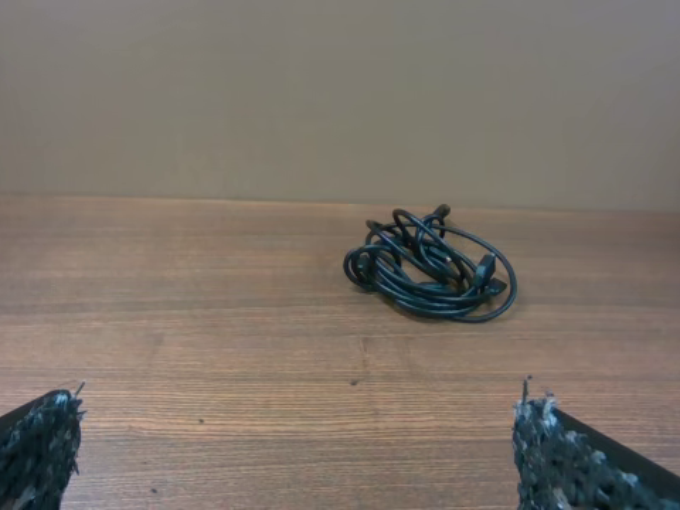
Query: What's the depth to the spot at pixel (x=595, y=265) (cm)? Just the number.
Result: 54.3
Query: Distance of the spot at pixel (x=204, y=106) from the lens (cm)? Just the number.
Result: 55.9
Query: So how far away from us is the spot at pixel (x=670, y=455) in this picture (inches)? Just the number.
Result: 12.4
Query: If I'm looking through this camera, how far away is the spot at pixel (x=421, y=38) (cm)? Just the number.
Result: 55.2
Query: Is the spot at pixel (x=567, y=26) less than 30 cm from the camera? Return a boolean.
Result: false
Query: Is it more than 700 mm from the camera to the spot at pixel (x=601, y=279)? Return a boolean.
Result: false
